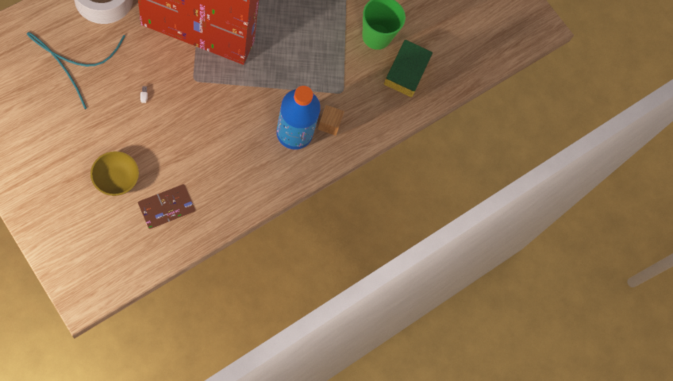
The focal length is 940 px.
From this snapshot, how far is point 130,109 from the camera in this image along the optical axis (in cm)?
166.5

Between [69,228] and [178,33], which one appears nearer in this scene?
[69,228]

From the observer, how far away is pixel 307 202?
8.264ft

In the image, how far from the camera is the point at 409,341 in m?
2.431

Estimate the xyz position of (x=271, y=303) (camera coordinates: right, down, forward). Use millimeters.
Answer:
(-167, 291, 2415)

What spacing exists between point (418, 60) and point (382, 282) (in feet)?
2.266

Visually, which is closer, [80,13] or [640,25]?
[80,13]

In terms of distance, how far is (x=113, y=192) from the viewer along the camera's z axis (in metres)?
1.600

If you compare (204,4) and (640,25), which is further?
(640,25)

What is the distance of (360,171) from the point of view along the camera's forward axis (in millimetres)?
2570

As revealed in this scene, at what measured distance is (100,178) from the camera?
1608 millimetres

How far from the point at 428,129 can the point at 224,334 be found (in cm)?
80.8

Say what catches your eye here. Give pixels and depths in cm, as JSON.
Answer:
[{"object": "sponge", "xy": [408, 68], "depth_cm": 173.2}, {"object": "card", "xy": [166, 206], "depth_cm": 161.4}]

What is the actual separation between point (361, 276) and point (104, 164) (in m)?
1.012

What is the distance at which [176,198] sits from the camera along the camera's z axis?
162.1 centimetres

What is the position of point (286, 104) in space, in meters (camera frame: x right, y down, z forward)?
(-0.083, -0.144, 1.570)

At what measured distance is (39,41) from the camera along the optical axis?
1.681 meters

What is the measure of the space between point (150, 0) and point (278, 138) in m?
0.326
